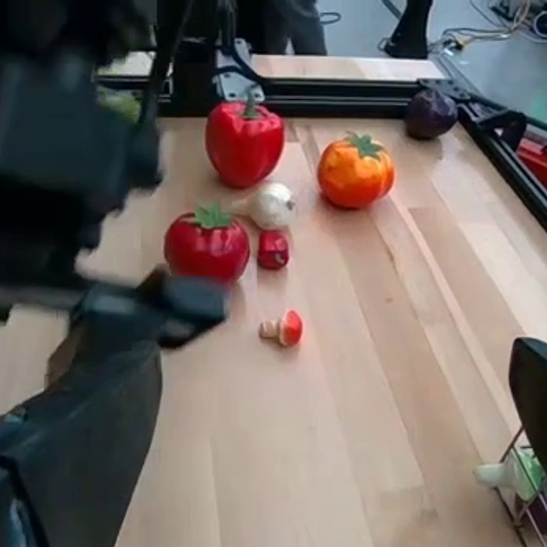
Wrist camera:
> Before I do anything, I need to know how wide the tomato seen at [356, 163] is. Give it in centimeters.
roughly 8cm
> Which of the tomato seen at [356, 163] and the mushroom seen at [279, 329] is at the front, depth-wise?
the mushroom
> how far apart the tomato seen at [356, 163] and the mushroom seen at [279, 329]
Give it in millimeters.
roughly 204mm
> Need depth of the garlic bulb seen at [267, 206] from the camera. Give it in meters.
roughly 0.49m
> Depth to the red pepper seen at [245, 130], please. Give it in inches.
roughly 20in
